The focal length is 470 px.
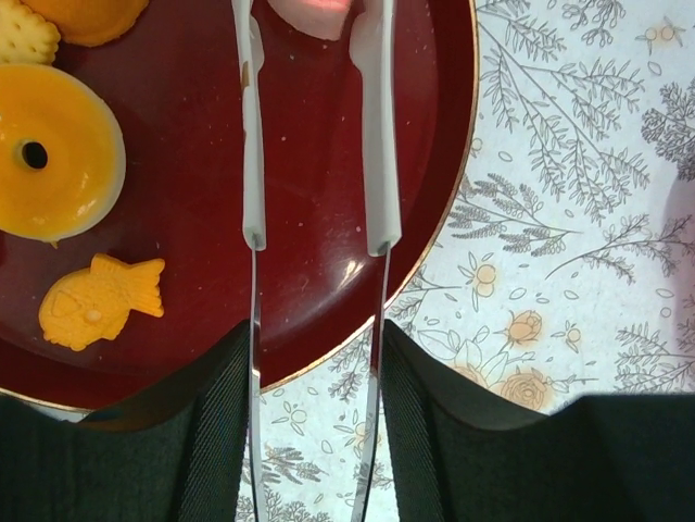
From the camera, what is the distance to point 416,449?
83 mm

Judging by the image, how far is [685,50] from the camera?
247mm

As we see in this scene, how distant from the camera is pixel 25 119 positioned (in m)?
0.18

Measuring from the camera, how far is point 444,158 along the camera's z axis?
0.732ft

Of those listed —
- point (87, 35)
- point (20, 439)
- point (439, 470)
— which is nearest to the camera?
point (20, 439)

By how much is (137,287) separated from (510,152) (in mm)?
196

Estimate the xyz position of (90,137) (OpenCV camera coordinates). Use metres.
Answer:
(-0.103, -0.049, 0.182)

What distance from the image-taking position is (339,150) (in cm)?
22.8

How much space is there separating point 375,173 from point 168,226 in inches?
4.65

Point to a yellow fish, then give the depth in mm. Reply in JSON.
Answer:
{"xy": [96, 303], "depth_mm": 208}

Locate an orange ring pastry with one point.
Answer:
(32, 153)

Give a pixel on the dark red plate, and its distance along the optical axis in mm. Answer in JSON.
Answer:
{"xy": [319, 261], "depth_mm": 235}

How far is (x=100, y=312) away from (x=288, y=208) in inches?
3.95

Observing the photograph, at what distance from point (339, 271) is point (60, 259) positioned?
136 millimetres

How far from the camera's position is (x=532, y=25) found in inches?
9.22

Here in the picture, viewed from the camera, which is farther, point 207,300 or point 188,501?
point 207,300

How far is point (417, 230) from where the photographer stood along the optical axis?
0.23 metres

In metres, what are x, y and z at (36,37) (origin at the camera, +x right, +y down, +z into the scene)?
(-0.128, -0.092, 0.185)

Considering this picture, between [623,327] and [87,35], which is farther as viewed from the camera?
[623,327]

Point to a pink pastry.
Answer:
[315,13]

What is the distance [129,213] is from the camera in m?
0.22
